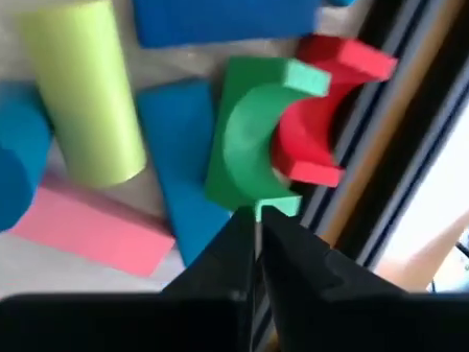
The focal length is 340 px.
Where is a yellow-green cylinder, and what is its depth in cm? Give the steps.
Position in the image: (69, 33)
Edges: (63, 6), (103, 185)
Size in the image = sqrt((103 - 63)**2 + (185 - 6)**2) = 183 px
Actual size ~ 5.8 cm
Depth = focal length * actual size / size in the image = 340 * 5.8 / 183 = 10.8 cm
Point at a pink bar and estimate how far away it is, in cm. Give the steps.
Position in the image: (73, 221)
Edges: (84, 257), (106, 199)
Size in the image = sqrt((106 - 84)**2 + (257 - 199)**2) = 62 px
Actual size ~ 2.7 cm
Depth = focal length * actual size / size in the image = 340 * 2.7 / 62 = 14.8 cm
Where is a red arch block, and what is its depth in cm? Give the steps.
Position in the image: (357, 64)
Edges: (288, 177), (355, 40)
Size in the image = sqrt((355 - 288)**2 + (177 - 40)**2) = 153 px
Actual size ~ 6.1 cm
Depth = focal length * actual size / size in the image = 340 * 6.1 / 153 = 13.6 cm
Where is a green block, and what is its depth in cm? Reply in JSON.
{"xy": [268, 81], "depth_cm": 12.2}
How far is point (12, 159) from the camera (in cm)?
7.8
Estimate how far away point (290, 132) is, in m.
0.156
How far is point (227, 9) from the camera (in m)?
0.123
